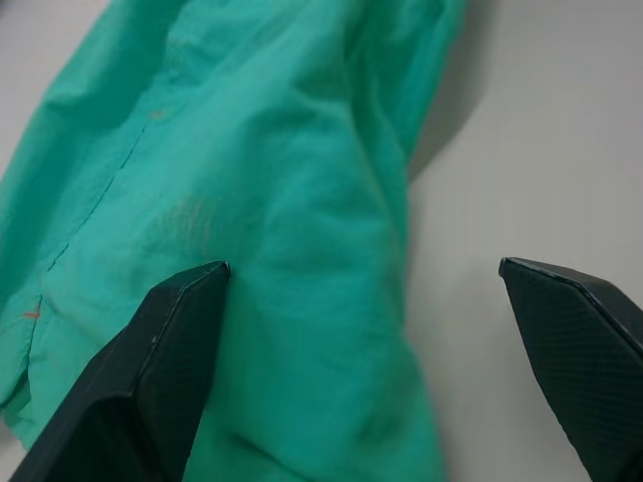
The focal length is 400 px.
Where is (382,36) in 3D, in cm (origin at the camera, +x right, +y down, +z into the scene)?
(1.8, -6.0, 11.6)

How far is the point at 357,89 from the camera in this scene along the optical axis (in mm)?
113

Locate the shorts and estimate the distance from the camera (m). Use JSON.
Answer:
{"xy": [252, 201], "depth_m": 0.100}

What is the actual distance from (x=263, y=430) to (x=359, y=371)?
0.025 m

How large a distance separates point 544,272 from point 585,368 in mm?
20

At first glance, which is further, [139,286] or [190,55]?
[190,55]

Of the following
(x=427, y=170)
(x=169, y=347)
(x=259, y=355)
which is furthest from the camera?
(x=427, y=170)

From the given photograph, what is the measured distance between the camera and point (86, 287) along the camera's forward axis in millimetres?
116

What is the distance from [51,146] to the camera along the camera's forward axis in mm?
158

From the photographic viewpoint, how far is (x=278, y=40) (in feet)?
0.393

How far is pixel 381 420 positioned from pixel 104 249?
9.1 centimetres

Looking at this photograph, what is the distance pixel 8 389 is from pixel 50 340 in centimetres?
2.6

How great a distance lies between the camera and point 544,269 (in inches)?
3.28

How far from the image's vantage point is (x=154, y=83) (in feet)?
0.543

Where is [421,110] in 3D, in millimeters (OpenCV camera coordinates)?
(31, -40, 121)

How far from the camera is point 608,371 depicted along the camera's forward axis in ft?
0.213

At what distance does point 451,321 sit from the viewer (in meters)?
0.106

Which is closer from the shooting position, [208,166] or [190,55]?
[208,166]
